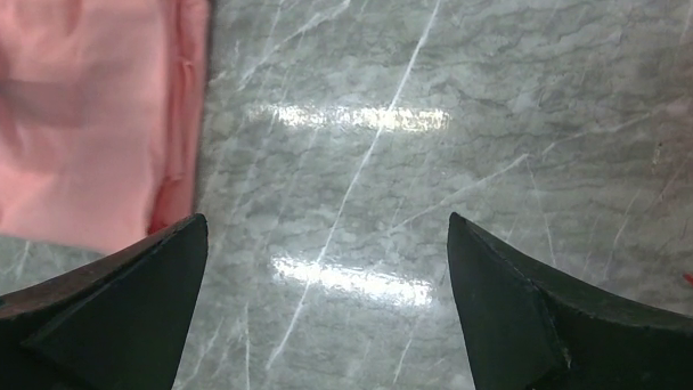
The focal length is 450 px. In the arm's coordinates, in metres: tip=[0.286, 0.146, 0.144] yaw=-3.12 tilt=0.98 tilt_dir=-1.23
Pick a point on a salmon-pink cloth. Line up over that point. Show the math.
Salmon-pink cloth: at (82, 156)
Going straight down, the gripper lands at: (430, 209)
Error right in the image ~ -0.275 m
Error up in the image ~ 0.039 m
Image right, in the arm's axes = (cos(yaw), sin(yaw)) = (cos(-3.12), sin(-3.12)) = (-1.000, -0.022)
Image up, in the arm's axes = (-sin(yaw), cos(yaw)) = (0.022, -1.000)
Move = error right * image right + error up * image up = -0.275 * (-1.000, -0.022) + 0.039 * (0.022, -1.000) = (0.276, -0.033) m
Target = tip + move = (0.286, 0.146) + (0.276, -0.033) = (0.562, 0.113) m
Length of the move = sqrt(0.276**2 + (-0.033)**2) = 0.278 m
Already lined up (within 0.02 m)? 0.278 >= 0.02, so no
